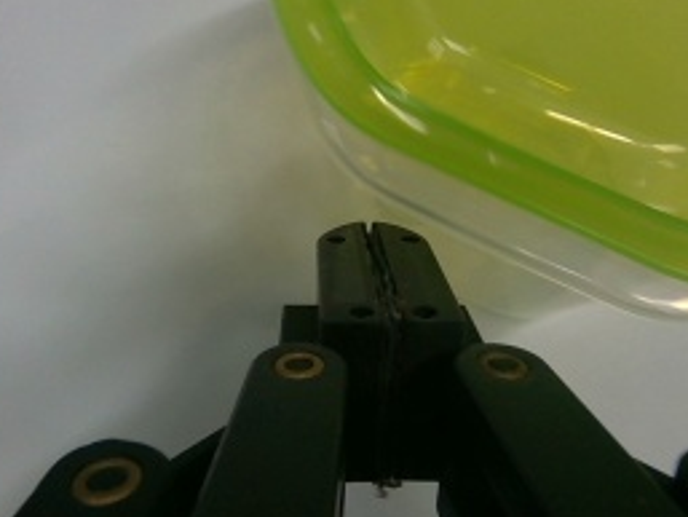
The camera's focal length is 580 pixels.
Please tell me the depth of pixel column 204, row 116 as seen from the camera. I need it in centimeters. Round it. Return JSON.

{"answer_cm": 14}

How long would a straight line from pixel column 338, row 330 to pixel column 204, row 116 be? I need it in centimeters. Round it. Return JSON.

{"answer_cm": 8}

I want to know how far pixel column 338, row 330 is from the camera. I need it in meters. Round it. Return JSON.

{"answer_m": 0.08}

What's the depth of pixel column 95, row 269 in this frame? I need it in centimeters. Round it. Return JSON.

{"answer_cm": 12}

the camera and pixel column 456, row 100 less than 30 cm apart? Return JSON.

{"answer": true}

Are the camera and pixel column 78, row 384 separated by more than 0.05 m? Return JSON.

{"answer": true}

